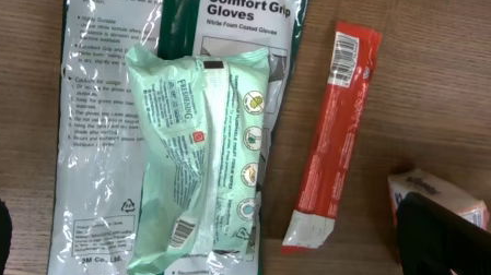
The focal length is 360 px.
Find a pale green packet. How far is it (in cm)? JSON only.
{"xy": [200, 93], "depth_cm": 18.0}
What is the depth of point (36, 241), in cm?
8.8
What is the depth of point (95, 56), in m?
0.193
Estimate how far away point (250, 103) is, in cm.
18.9
